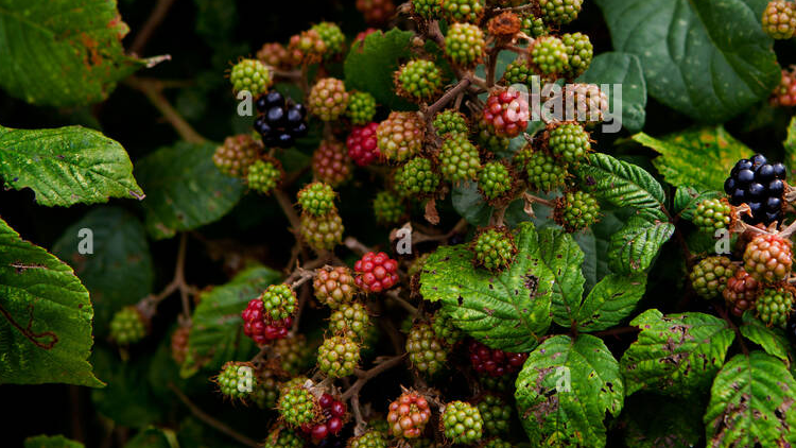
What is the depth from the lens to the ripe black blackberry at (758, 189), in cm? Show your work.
Opposite edges: (754, 154), (755, 224)
Physical span parallel to the image plane ≈ 2.0 cm
Span in the image = sqrt((755 - 754)^2 + (224 - 154)^2) = 70 px
Focal length ≈ 1920 px
Depth = focal length * physical span / span in the image = 1920 * 2.0 / 70 = 54.9 cm
